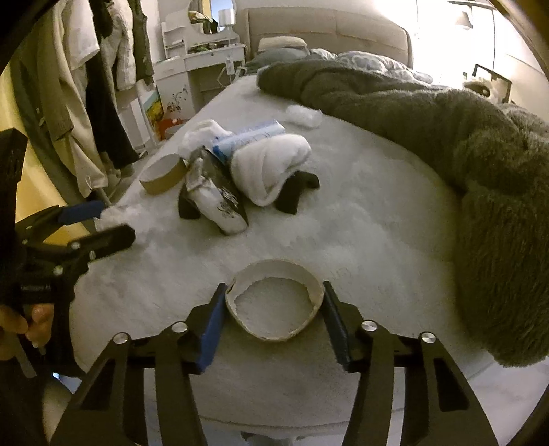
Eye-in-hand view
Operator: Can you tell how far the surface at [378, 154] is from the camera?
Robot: 9.4 inches
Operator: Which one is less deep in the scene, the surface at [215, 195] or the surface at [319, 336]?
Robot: the surface at [319, 336]
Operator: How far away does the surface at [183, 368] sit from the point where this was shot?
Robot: 2.1 inches
